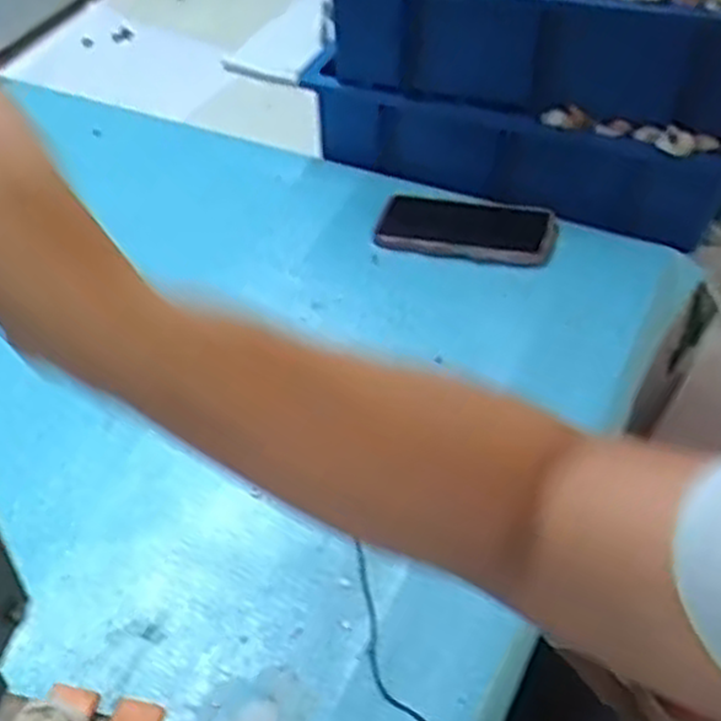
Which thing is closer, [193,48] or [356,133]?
[356,133]

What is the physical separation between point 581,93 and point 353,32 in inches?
8.75

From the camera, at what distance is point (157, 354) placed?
1.070 feet

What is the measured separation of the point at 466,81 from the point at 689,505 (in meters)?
0.604

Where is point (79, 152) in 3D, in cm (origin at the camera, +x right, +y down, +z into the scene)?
(-32.9, -23.7, 102.4)

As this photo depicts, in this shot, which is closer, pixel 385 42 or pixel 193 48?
pixel 385 42

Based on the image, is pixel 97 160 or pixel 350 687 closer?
pixel 350 687

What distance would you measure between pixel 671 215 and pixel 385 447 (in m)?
0.634

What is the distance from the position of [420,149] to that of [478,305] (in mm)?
183

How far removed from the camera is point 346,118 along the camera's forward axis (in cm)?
94.2

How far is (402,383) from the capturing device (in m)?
0.383

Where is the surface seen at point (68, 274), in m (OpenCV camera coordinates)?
(-0.101, -0.029, 0.299)

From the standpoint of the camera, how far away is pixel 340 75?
929mm

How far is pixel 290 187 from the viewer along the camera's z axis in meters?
0.947

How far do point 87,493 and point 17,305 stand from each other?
14.95 inches

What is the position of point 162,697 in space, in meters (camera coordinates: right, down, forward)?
(-0.127, 0.215, 0.531)

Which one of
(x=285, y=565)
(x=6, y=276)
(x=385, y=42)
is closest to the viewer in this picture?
(x=6, y=276)

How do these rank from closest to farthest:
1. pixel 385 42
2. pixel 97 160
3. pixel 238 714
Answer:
pixel 238 714
pixel 385 42
pixel 97 160

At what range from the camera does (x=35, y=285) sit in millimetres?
297

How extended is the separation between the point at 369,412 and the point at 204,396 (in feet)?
0.237

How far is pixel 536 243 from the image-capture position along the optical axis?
2.782 ft

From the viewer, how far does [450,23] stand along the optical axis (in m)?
0.830

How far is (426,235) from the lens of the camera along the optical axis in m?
0.875
